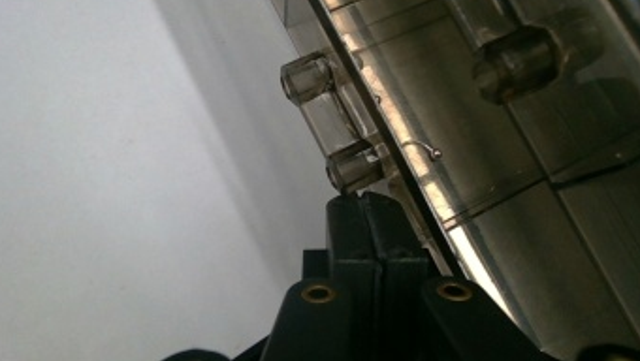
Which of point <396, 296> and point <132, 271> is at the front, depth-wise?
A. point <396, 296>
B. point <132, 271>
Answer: A
